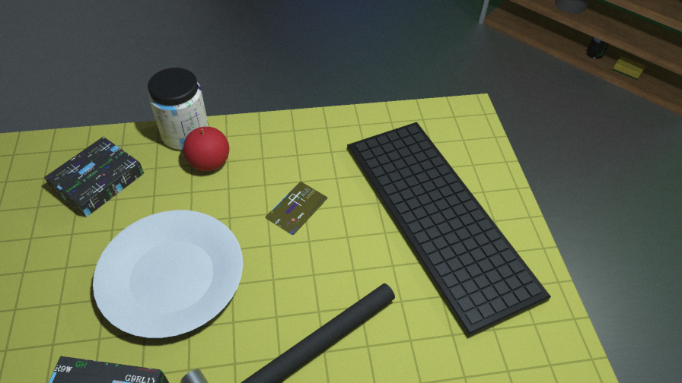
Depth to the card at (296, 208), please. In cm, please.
The card at (296, 208) sits about 84.3 centimetres away.
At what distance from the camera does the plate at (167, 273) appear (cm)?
About 76.5 centimetres.
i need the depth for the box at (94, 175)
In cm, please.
Close to 83.5 centimetres.
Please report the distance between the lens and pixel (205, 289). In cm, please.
I'd estimate 75.2 centimetres.
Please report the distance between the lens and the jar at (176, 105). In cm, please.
83.5 centimetres, roughly.
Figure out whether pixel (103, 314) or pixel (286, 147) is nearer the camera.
Pixel (103, 314) is closer.
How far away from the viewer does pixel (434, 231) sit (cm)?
Looks like 80.5 centimetres.
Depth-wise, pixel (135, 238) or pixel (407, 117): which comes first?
That would be pixel (135, 238).
